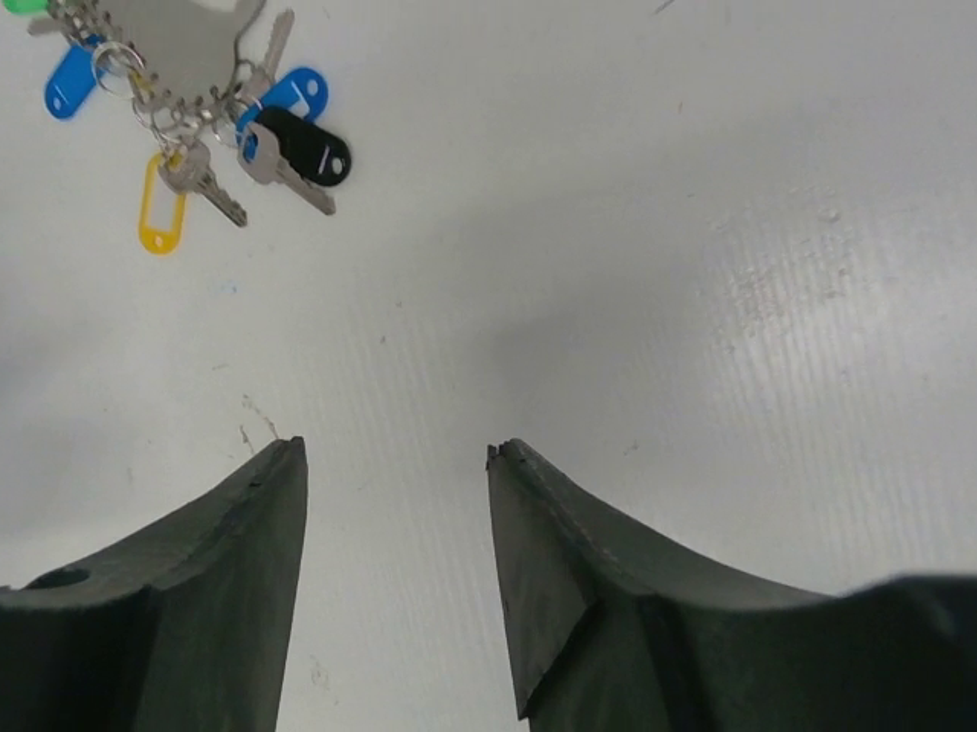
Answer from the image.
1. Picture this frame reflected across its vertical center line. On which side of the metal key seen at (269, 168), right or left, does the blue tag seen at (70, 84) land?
right
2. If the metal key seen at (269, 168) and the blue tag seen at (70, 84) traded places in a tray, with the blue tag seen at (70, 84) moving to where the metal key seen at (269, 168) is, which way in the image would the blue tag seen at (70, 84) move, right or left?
right
